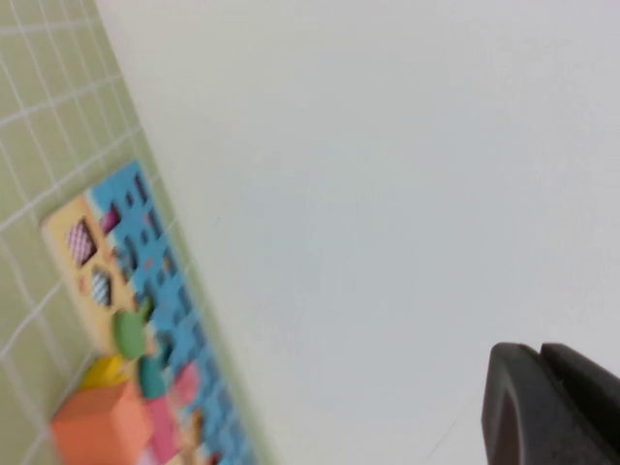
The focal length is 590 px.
The 3D distance between the spot at (330, 78) and the spot at (46, 267) comes to 32.7 centimetres.
The spot at (177, 83) and the spot at (340, 275) are 26.0 centimetres apart.
Going straight from the spot at (100, 59) to the spot at (106, 92) covers 3.2 centimetres.
The camera sees the spot at (330, 78) at a depth of 56.9 centimetres.
The scene depth at the spot at (340, 275) is 64.3 centimetres.
